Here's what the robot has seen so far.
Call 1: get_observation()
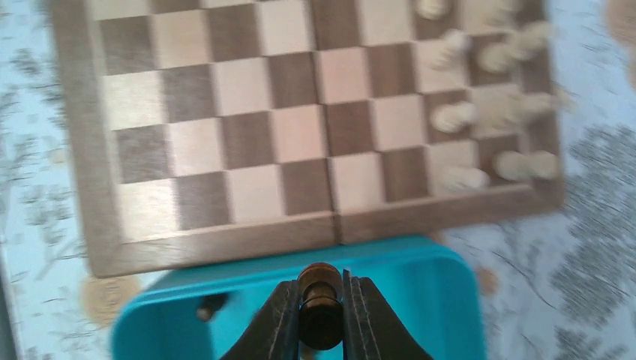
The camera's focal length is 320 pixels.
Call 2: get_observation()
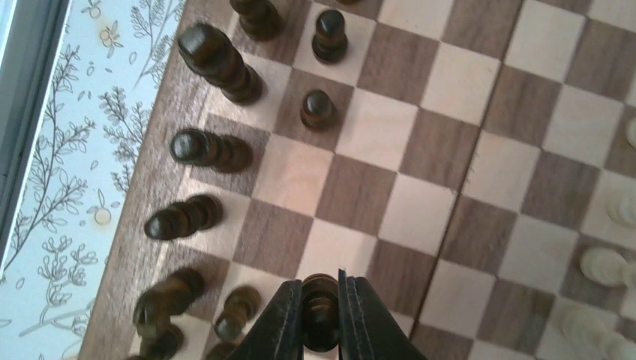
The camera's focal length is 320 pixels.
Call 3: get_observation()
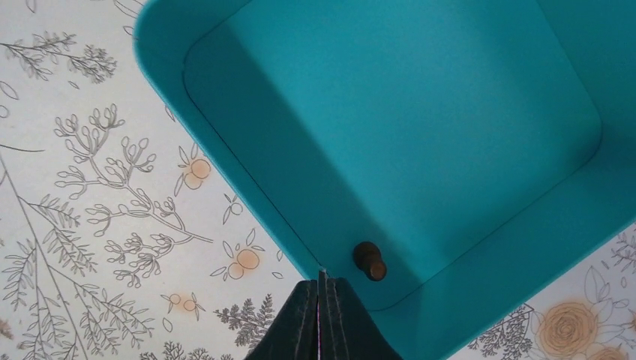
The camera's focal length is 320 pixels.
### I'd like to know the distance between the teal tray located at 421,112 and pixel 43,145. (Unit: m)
Around 0.204 m, point to point.

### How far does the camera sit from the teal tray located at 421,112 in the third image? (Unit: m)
The camera is 0.181 m from the teal tray located at 421,112 in the third image.

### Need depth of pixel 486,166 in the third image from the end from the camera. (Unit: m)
Close to 0.194 m.

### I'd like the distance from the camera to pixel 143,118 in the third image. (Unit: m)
Maybe 0.170 m.

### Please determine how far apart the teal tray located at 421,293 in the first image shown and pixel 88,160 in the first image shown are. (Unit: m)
Roughly 0.221 m in a straight line.

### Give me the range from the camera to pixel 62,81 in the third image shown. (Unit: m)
0.164 m, roughly.

